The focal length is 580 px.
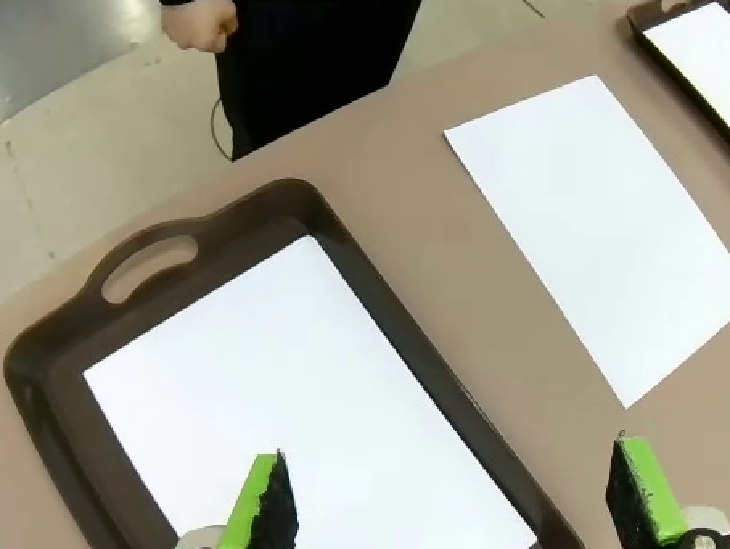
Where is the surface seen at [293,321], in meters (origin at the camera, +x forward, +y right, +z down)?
(0.441, -0.055, 0.035)

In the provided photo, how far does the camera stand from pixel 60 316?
0.405 meters

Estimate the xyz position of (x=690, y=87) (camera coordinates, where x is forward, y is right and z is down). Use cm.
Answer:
(56.1, 36.5, -21.4)

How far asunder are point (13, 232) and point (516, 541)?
148.5 cm

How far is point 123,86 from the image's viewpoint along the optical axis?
5.215 ft

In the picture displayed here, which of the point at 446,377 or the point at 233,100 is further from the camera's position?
the point at 233,100

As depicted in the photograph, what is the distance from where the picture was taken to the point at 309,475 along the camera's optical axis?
0.399 m

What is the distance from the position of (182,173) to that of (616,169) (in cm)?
123.0

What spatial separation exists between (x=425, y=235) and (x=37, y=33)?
183.3 cm

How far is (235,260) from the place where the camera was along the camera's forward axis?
1.488 ft

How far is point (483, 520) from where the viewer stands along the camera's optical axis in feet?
1.303

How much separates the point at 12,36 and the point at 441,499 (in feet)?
6.682

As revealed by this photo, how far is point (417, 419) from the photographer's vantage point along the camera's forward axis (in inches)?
16.59

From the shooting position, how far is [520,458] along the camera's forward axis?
0.422m

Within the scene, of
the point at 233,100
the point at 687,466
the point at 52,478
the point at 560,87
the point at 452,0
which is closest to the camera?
the point at 52,478

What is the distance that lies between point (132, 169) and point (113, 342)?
1.205 m

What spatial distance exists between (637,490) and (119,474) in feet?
1.245

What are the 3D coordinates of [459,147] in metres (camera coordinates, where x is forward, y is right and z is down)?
(0.518, 0.085, -0.117)

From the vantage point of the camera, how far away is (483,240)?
1.600 feet

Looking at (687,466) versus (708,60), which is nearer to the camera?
(687,466)

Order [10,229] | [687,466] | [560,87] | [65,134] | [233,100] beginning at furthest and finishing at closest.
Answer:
[65,134] > [10,229] > [233,100] > [560,87] > [687,466]

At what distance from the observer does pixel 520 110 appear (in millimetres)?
544

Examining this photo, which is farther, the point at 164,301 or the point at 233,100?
the point at 233,100
